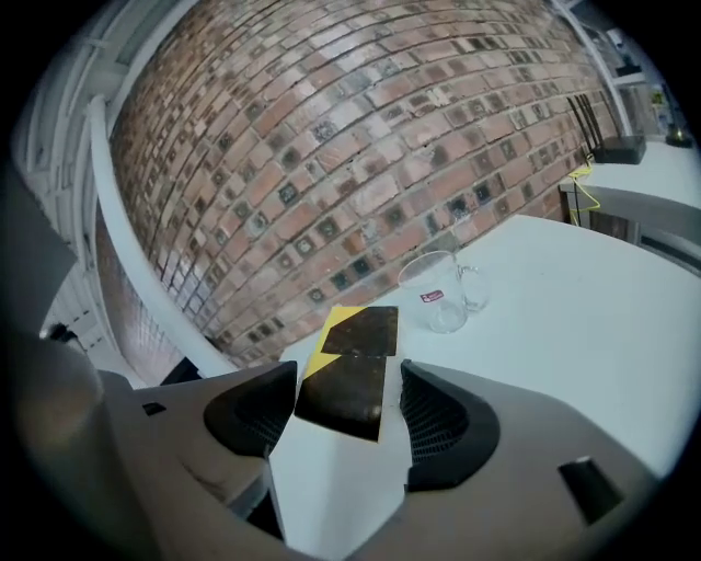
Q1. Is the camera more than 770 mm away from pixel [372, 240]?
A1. nope

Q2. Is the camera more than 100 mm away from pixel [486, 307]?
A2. yep

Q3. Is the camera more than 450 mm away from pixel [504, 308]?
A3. nope

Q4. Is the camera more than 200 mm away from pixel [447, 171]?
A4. yep

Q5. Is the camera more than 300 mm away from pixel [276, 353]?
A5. yep

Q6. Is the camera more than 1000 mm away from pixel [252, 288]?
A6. nope

